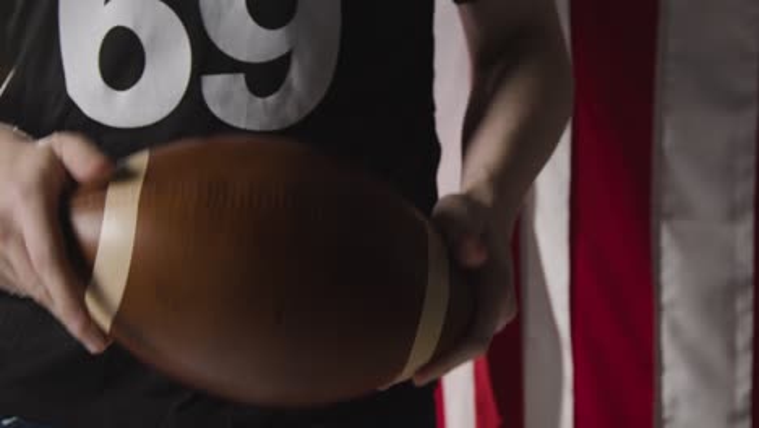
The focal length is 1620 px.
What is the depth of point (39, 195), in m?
1.043
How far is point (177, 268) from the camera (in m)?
1.040
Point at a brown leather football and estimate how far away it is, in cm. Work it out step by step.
Position in the image: (263, 273)
Endpoints: (72, 224), (467, 318)
Size in the image = sqrt((467 - 72)^2 + (318 - 224)^2) = 406 px
Real size ≈ 26.5 cm
Depth = focal length * real size / size in the image = 1620 * 26.5 / 406 = 105.7 cm
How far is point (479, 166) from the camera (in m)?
1.288
